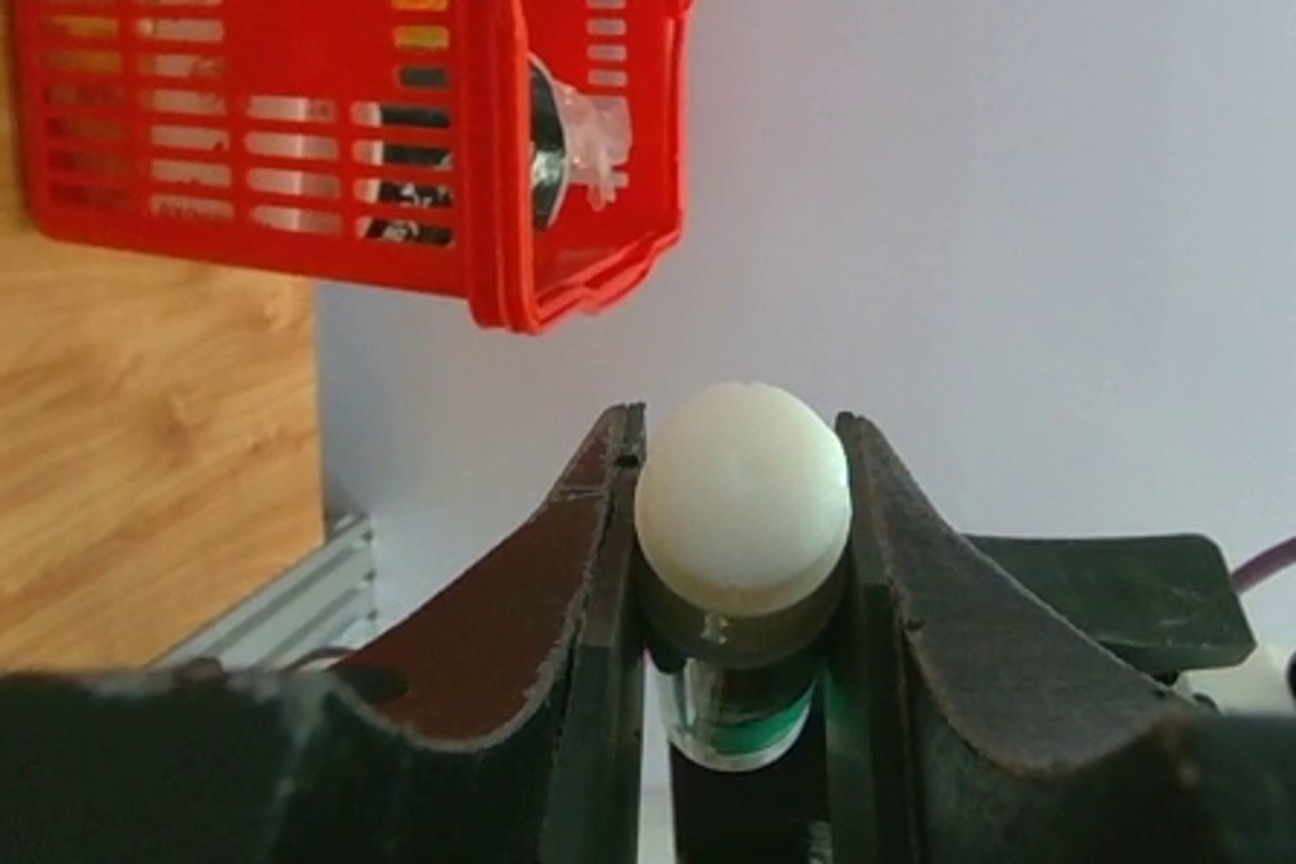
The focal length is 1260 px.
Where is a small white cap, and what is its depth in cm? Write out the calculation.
Position in the image: (740, 497)
Edge pixels: (742, 384), (742, 616)
Apparent size = 616 - 384 = 232 px
Actual size ≈ 1.9 cm
Distance = focal length · actual size / apparent size = 1260 · 1.9 / 232 = 10.3 cm
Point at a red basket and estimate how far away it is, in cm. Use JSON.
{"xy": [279, 39], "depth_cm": 50.3}
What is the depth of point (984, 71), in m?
0.806
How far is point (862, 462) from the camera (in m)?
0.115
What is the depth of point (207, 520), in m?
0.702
